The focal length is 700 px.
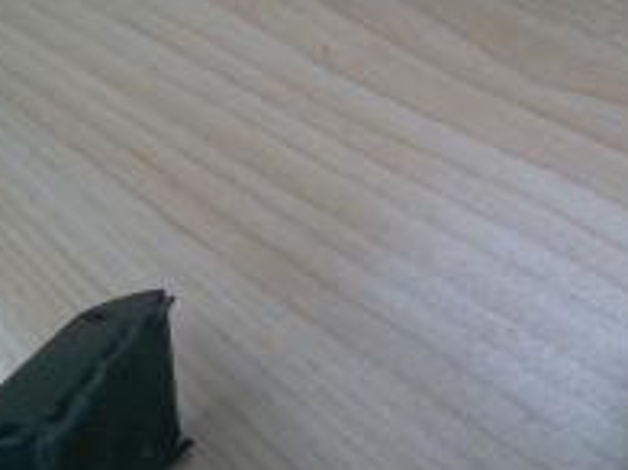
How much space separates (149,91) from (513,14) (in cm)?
7.7

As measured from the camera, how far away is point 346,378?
107 mm

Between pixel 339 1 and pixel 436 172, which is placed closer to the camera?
pixel 436 172

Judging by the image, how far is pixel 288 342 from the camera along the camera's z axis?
0.111m

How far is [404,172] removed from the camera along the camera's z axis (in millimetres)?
127

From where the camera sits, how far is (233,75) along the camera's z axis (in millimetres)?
143

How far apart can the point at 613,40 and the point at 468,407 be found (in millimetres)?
85

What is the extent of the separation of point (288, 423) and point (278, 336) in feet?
0.047

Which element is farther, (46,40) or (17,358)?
(46,40)

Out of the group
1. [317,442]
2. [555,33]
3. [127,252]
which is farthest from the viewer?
[555,33]

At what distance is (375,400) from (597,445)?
1.32 inches

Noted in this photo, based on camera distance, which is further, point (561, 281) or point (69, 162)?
point (69, 162)

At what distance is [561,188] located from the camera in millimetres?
123

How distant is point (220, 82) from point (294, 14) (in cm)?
2.4

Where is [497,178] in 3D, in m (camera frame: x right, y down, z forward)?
(0.033, -0.010, 0.125)

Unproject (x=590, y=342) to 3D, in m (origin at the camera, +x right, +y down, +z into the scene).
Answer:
(0.044, 0.017, 0.107)

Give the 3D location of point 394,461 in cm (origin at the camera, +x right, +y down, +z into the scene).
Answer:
(1.2, 3.3, 9.9)

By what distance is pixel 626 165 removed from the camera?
12.4 cm

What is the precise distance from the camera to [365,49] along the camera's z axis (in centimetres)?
14.5

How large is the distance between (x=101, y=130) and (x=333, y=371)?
0.067m

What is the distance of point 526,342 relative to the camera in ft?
0.353

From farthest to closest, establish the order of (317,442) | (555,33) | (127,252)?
1. (555,33)
2. (127,252)
3. (317,442)

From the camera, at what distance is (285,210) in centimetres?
12.5
